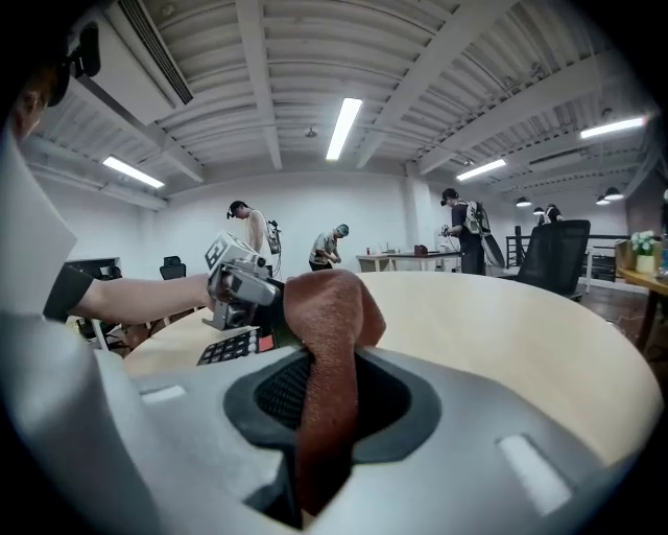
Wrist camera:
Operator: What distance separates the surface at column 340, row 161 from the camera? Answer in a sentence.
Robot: The camera is separated from the surface at column 340, row 161 by 10.7ft.
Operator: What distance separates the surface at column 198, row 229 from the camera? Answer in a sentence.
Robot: The camera is separated from the surface at column 198, row 229 by 9.2ft.
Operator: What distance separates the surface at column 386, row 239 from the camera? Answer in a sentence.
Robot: The camera is separated from the surface at column 386, row 239 by 12.0ft.
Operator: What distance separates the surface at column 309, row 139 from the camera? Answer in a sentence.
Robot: The camera is separated from the surface at column 309, row 139 by 8.2ft.
